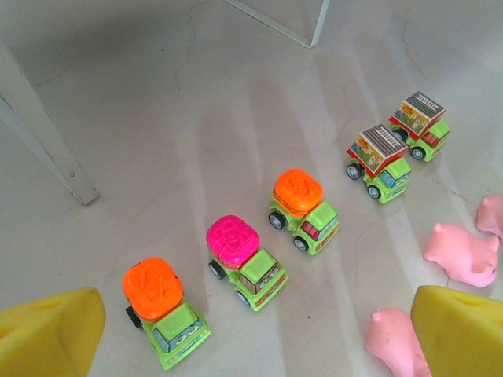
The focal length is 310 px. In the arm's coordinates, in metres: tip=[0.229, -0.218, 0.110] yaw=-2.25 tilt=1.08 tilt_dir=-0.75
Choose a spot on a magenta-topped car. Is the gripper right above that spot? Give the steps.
Magenta-topped car: pixel (244, 259)
Going straight down, the gripper lands at: (235, 352)
Error right in the image ≈ 0.001 m
Error up in the image ≈ 0.042 m
Image right, in the arm's axes = (cos(yaw), sin(yaw)) = (cos(-2.25), sin(-2.25)) = (-0.628, -0.778)
Image up, in the arm's axes = (-sin(yaw), cos(yaw)) = (0.778, -0.628)
Move = error right × image right + error up × image up = 0.001 × (-0.628, -0.778) + 0.042 × (0.778, -0.628) = (0.032, -0.027) m
Target = tip + move = (0.229, -0.218) + (0.032, -0.027) = (0.261, -0.245) m
Distance to move = √(0.032² + (-0.027)²) = 0.042 m
Lined up (within 0.02 m)? 0.042 ≥ 0.02, so no
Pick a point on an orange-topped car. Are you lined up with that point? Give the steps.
Orange-topped car: pixel (161, 310)
Going straight down, the gripper lands at: (235, 352)
Error right in the image ≈ -0.039 m
Error up in the image ≈ 0.013 m
Image right, in the arm's axes = (cos(yaw), sin(yaw)) = (cos(-2.25), sin(-2.25)) = (-0.628, -0.778)
Image up, in the arm's axes = (-sin(yaw), cos(yaw)) = (0.778, -0.628)
Move = error right × image right + error up × image up = -0.039 × (-0.628, -0.778) + 0.013 × (0.778, -0.628) = (0.035, 0.022) m
Target = tip + move = (0.229, -0.218) + (0.035, 0.022) = (0.264, -0.196) m
Distance to move = √(0.035² + 0.022²) = 0.041 m
Lined up (within 0.02 m)? 0.041 ≥ 0.02, so no
